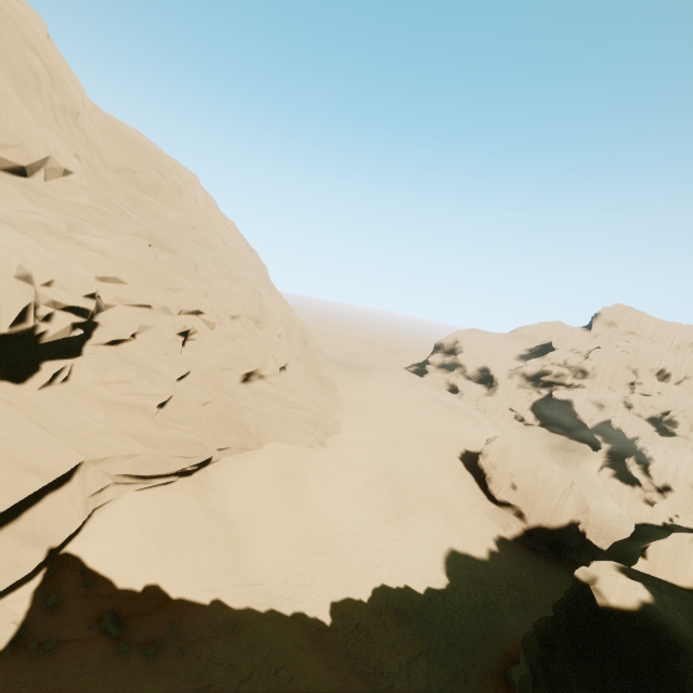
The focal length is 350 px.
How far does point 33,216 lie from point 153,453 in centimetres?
1049

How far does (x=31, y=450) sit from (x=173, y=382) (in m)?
7.11

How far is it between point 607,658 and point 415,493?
20.2m

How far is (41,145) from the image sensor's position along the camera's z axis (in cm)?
1548

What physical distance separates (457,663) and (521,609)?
675 cm

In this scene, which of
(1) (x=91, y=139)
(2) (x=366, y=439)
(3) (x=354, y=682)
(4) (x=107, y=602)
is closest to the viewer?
(4) (x=107, y=602)

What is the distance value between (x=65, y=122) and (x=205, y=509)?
71.0ft

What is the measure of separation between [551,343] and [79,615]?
88.3 meters

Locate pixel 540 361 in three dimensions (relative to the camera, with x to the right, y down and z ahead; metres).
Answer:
(38.63, 2.91, 68.88)

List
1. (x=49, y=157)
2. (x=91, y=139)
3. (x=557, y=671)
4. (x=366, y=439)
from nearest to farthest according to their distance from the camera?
(x=557, y=671) → (x=49, y=157) → (x=91, y=139) → (x=366, y=439)

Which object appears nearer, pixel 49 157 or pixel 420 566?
pixel 49 157

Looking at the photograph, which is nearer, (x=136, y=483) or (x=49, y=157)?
(x=136, y=483)

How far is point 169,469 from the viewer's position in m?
14.6

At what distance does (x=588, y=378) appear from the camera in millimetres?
60812

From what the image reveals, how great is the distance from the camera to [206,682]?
11.2 meters

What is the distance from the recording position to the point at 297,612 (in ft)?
51.2

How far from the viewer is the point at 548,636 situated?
8836 mm

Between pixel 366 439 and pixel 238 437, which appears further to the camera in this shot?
pixel 366 439

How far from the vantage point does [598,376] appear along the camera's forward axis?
197 feet

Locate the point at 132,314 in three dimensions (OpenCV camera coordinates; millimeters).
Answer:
(-9914, -1481, 16062)

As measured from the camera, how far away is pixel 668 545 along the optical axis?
31.1 feet

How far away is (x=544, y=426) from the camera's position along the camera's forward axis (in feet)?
197

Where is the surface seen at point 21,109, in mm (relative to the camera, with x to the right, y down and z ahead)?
(-14218, -10338, 15141)
